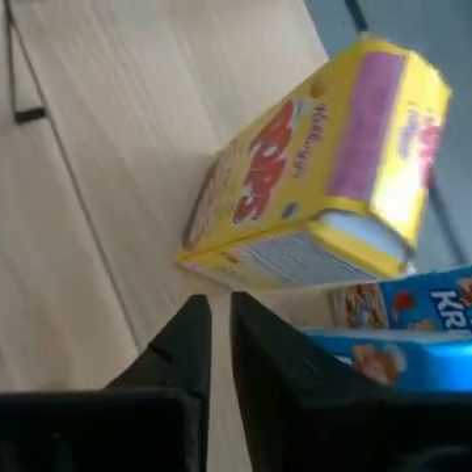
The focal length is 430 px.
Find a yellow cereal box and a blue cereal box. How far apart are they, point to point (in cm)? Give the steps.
Yellow cereal box: at (306, 215), depth ~ 12.8 cm
Blue cereal box: at (414, 361), depth ~ 13.7 cm
Gap across the image ~ 6.1 cm
Depth gap = 13.7 - 12.8 = 0.9 cm
Total distance = sqrt(gap across the image**2 + depth gap**2) = sqrt(6.1**2 + 0.9**2) = 6.2 cm
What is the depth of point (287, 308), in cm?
25.2
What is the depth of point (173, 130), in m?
0.244
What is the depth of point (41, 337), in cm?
33.8
